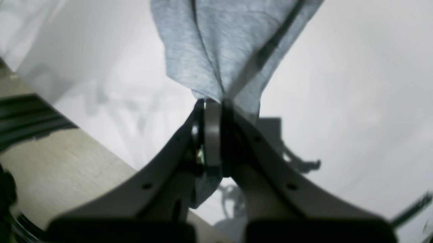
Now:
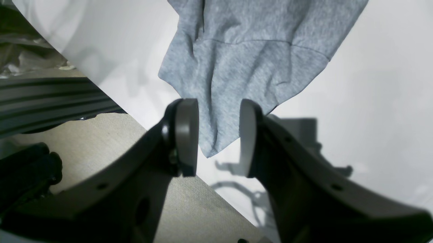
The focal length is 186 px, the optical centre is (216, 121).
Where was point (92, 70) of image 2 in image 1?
[45, 89]
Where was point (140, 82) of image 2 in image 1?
[100, 100]
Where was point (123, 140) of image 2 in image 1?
[84, 154]
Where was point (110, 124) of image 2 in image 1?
[67, 137]
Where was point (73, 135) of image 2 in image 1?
[24, 152]
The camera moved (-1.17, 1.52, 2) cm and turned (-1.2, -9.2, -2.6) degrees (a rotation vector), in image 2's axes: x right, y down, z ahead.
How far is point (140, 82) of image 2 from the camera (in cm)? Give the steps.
In image 1: (100, 100)
Lens distortion: small
Corrected for the turn = (100, 100) rotated by (1.2, 9.2, 2.6) degrees = (139, 94)
Disparity in y = 94 - 82 = 12 px
Pixels from centre = 94 - 121 = -27 px
Depth = (focal length * move down - pixels from centre * move ahead) / disparity = (186 * 1.52 - (-27) * 2) / 12 = (282.72 - (-54)) / 12 = 336.72 / 12 = 28.1 cm
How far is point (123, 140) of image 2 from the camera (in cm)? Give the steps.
In image 1: (84, 154)
Lens distortion: small
Corrected for the turn = (84, 154) rotated by (1.2, 9.2, 2.6) degrees = (124, 142)
Disparity in y = 142 - 140 = 2 px, too small to triangulate
Depth ~ 106.4 cm
